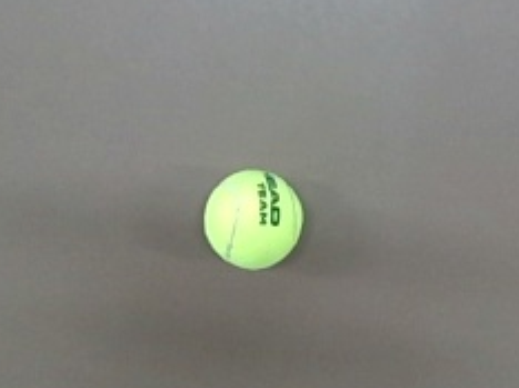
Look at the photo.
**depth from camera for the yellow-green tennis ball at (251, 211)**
55.4 centimetres

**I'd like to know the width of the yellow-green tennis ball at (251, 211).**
6.4 centimetres

